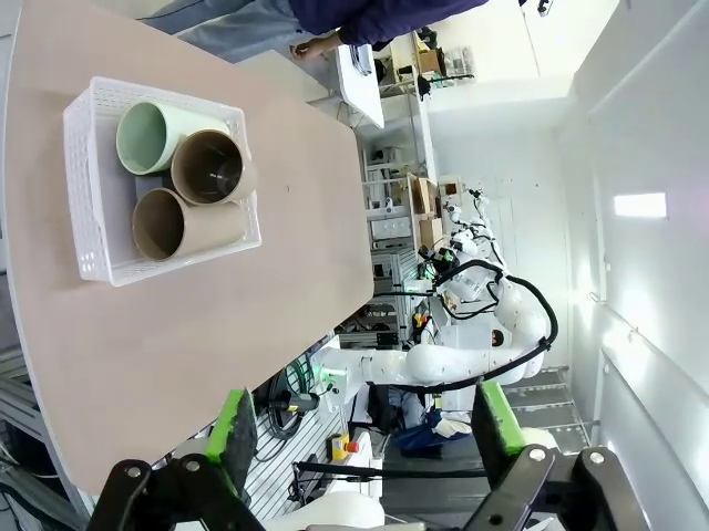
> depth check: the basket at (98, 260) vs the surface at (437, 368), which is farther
surface at (437, 368)
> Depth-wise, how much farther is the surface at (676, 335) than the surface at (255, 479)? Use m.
1.30
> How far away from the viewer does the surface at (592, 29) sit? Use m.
3.56
